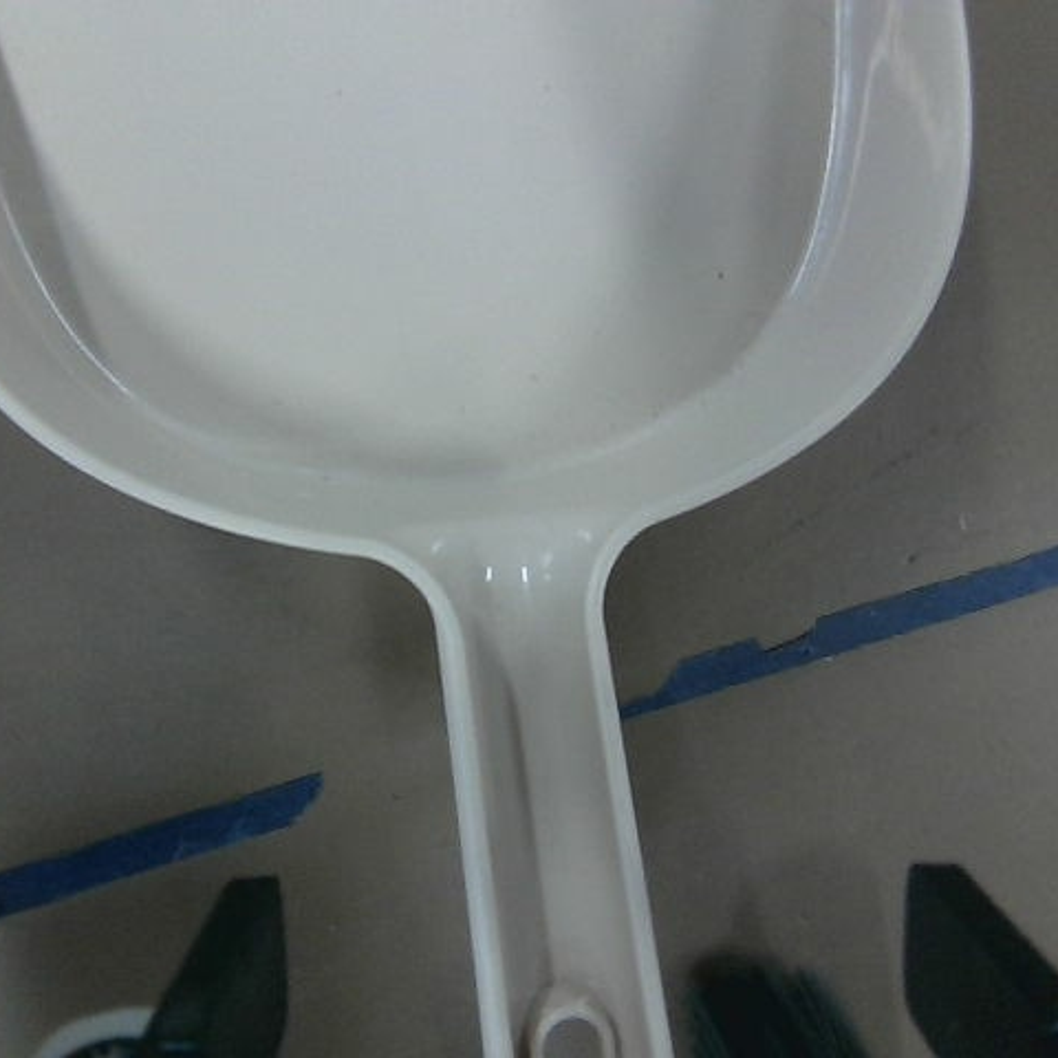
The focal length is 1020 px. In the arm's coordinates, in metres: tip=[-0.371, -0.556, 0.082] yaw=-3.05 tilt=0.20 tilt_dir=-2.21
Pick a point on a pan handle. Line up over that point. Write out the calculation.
Pan handle: at (556, 893)
Spot straight below the gripper: (571, 877)
Gap right in the image: about -0.002 m
Gap up in the image: about -0.003 m
Image right, in the arm's axes = (cos(yaw), sin(yaw)) = (cos(-3.05), sin(-3.05)) = (-0.996, -0.091)
Image up, in the arm's axes = (-sin(yaw), cos(yaw)) = (0.091, -0.996)
Move = gap right * image right + gap up * image up = -0.002 * (-0.996, -0.091) + (-0.003) * (0.091, -0.996) = (0.002, 0.003) m
New position = tip + move = (-0.371, -0.556) + (0.002, 0.003) = (-0.369, -0.553) m
Length of the move = sqrt(0.002^2 + 0.003^2) = 0.004 m
Already lined up (within 0.02 m)? 0.004 < 0.02, so yes
